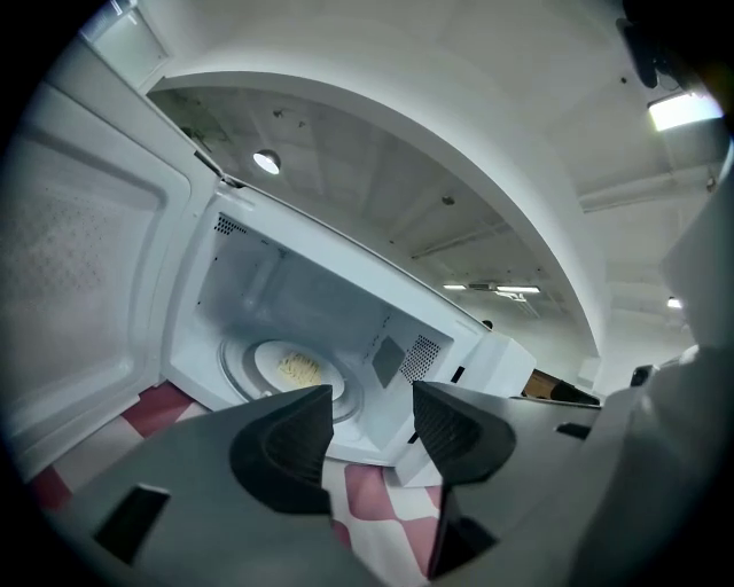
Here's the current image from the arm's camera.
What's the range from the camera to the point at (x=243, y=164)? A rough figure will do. 374cm
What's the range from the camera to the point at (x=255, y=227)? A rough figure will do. 13cm
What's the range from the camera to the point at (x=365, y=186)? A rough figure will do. 366cm
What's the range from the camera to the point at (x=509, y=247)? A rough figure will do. 285cm
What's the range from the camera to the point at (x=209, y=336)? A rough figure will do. 20cm
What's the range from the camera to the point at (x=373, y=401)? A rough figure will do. 24cm
